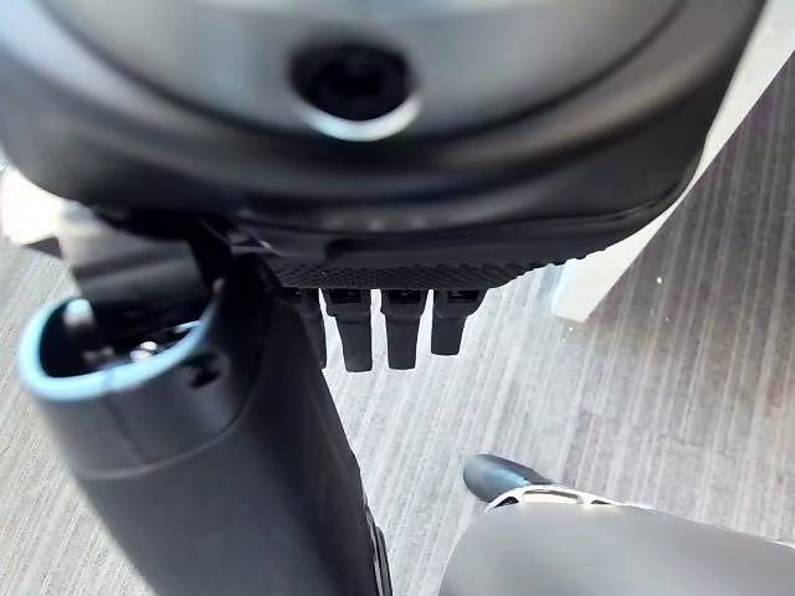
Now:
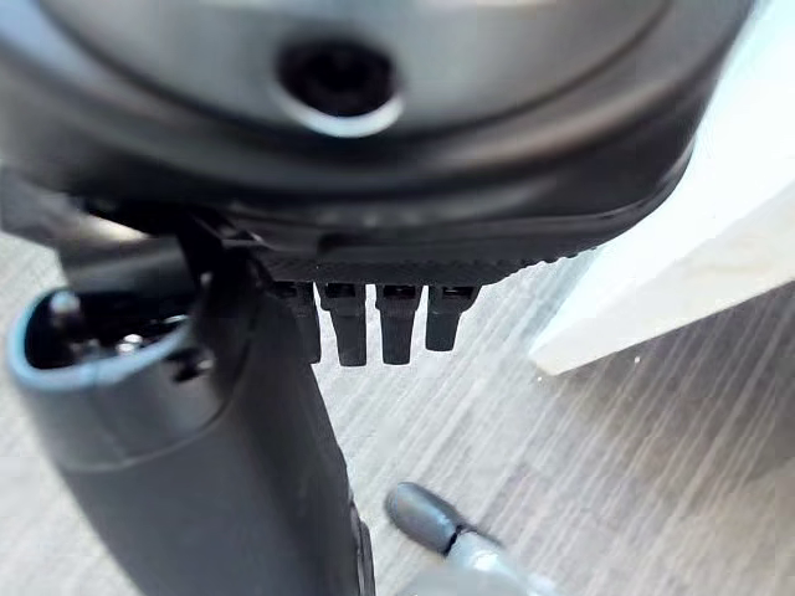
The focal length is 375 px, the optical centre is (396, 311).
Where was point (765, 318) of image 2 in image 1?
[771, 197]
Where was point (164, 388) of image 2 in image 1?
moved
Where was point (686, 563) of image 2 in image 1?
[788, 459]
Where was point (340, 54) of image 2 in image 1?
on the gripper
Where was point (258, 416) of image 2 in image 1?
on the gripper
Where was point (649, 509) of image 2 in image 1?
[728, 418]
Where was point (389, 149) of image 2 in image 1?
on the gripper
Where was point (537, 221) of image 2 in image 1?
on the gripper
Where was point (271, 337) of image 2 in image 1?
on the gripper
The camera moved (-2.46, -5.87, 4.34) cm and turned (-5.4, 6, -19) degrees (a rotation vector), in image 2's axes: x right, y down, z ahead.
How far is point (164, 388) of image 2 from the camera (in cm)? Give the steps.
Match in image 1: it moved, so can't triangulate
Depth by eye: about 4.8 cm
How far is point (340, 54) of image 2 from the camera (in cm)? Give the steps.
Match in image 1: it moves with the camera, so can't triangulate
Depth by eye: about 4.1 cm
